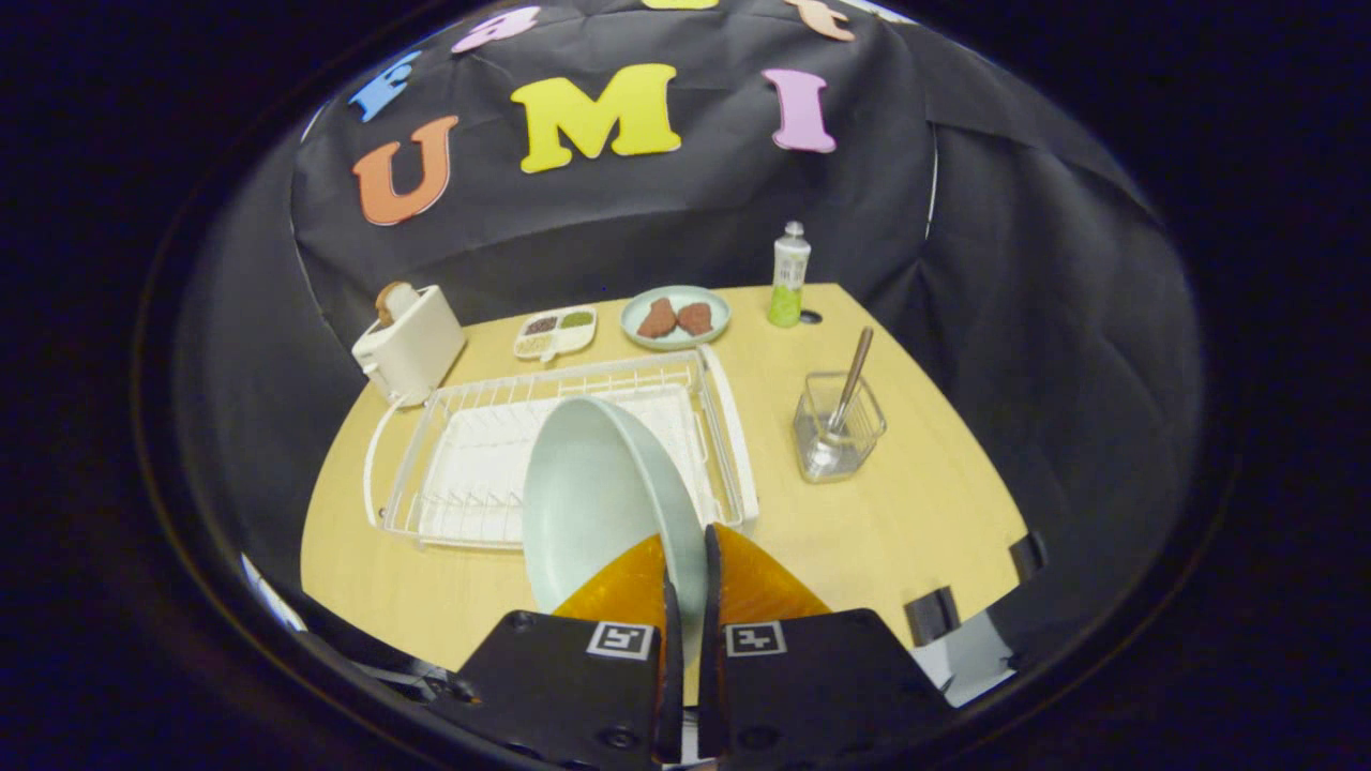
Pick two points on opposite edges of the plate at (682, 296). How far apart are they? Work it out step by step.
Actual size: about 21.3 cm
Opposite edges: (620, 322), (729, 313)
Size in the image = sqrt((729 - 620)^2 + (322 - 313)^2) = 109 px
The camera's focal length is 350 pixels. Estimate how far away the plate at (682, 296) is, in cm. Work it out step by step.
Distance = focal length * actual size / size in the image = 350 * 21.3 / 109 = 68.4 cm
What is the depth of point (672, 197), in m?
0.655
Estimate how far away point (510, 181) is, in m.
0.536
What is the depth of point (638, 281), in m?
0.801
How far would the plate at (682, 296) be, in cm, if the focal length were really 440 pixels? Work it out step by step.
Distance = focal length * actual size / size in the image = 440 * 21.3 / 109 = 86.0 cm
